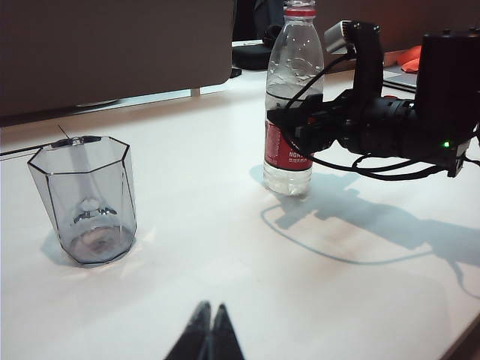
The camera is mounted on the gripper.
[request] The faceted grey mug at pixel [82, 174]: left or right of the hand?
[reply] left
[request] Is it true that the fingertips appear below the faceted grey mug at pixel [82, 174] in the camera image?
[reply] yes
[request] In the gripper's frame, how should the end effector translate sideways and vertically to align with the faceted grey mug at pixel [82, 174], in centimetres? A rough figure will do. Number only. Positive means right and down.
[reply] (-12, 5)
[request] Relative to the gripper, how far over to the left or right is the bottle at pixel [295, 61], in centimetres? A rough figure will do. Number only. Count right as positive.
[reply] 6
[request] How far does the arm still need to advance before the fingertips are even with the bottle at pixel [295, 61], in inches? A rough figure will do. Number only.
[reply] 12
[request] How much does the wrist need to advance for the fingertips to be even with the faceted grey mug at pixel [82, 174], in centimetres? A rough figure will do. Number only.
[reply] 17
